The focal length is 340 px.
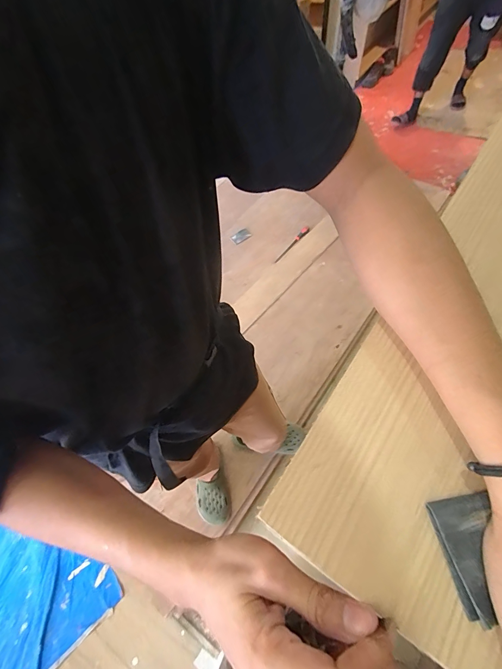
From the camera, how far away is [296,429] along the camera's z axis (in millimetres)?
1291

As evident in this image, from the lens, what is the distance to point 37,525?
0.873ft

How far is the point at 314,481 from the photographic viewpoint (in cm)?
20.7

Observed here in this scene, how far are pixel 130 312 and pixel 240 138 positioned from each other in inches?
6.13

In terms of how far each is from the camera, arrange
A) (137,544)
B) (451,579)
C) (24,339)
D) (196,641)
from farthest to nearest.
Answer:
(196,641), (137,544), (24,339), (451,579)

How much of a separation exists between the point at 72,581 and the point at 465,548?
4.787 feet

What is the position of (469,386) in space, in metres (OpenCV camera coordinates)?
(0.124, 0.030, 0.191)

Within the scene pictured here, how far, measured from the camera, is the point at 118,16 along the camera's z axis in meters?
0.161

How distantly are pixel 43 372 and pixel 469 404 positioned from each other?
27.7 cm

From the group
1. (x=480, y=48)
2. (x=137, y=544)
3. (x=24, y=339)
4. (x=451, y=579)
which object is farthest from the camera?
(x=480, y=48)

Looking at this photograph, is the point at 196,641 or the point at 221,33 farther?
the point at 196,641

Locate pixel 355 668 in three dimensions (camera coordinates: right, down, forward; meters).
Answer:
(0.045, 0.145, 0.145)

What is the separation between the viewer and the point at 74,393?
286 mm

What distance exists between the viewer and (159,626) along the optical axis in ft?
3.672

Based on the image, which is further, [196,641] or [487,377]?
[196,641]

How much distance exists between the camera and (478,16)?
6.219 ft

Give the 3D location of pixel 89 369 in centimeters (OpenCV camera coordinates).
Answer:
(-13.3, 2.9, 27.6)

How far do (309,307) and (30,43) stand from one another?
1.532m

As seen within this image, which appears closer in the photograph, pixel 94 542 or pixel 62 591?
pixel 94 542

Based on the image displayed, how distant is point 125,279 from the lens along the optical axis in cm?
24.4

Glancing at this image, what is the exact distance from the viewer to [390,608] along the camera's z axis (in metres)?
0.172

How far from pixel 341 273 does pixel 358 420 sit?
153.8 centimetres

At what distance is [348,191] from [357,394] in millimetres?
155
